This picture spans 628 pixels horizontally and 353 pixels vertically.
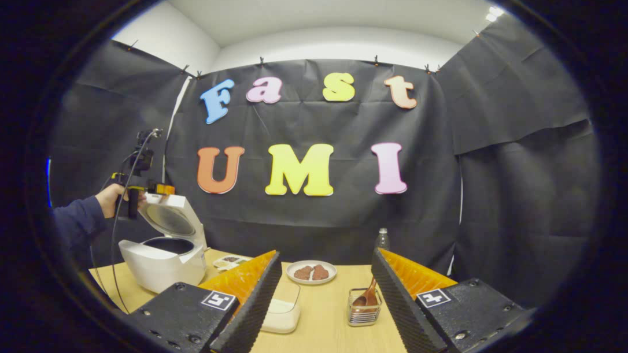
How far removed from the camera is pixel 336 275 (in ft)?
2.143

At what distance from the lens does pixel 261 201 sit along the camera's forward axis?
3.183 ft

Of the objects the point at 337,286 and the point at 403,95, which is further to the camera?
the point at 403,95

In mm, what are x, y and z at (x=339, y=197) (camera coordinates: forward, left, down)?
(936, -129, 125)

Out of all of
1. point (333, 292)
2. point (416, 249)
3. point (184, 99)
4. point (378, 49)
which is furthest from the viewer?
point (378, 49)

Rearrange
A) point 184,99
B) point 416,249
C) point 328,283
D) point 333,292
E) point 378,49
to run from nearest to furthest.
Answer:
1. point 333,292
2. point 328,283
3. point 416,249
4. point 184,99
5. point 378,49

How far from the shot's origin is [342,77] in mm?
1061

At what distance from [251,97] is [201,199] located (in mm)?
759

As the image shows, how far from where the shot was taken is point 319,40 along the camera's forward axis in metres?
1.244

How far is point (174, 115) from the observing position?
2.971ft

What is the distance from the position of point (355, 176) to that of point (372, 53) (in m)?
1.187

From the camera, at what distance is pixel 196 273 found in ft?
1.390

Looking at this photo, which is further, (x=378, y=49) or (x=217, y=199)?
(x=378, y=49)

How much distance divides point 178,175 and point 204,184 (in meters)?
0.199

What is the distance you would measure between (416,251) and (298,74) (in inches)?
56.19

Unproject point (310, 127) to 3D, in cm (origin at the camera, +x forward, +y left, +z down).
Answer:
(102.5, 2.0, -31.5)

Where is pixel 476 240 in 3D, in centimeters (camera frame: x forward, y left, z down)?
(62.0, -83.0, 37.2)

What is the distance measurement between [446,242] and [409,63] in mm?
1529

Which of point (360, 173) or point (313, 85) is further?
point (313, 85)

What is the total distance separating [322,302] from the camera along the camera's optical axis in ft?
1.472

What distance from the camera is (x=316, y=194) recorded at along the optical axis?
95.5 cm

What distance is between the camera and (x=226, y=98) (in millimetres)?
995

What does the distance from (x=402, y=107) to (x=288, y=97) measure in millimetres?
709
